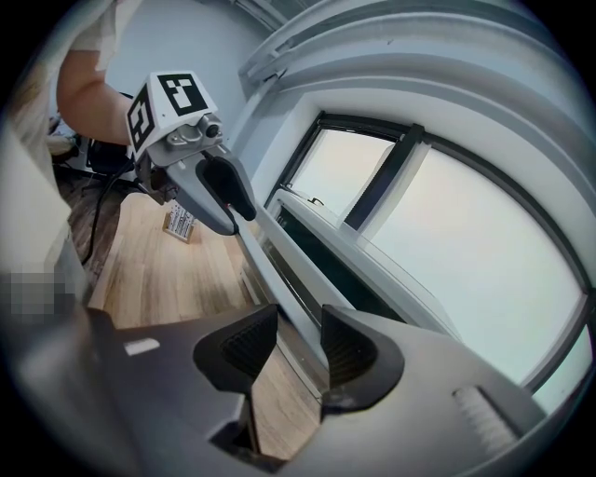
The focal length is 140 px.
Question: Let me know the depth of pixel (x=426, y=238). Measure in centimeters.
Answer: ~63.2 cm.

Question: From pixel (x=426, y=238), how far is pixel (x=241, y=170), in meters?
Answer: ~0.922 m.

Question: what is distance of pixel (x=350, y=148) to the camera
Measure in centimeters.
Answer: ~98.0 cm.

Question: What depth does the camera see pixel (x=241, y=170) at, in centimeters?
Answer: ~18.3 cm.

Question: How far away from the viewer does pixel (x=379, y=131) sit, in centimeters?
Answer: ~77.2 cm.

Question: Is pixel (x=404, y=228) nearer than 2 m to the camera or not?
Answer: Yep.

